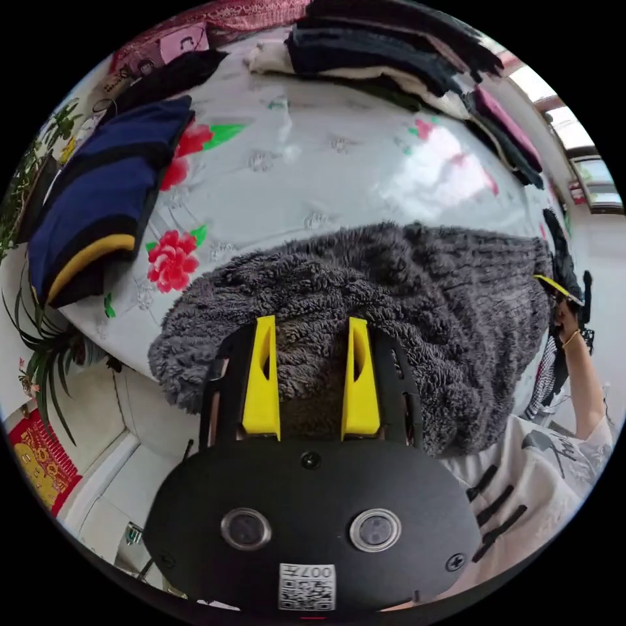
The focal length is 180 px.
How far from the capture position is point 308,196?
0.17 m

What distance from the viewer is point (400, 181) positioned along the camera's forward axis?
18.6cm
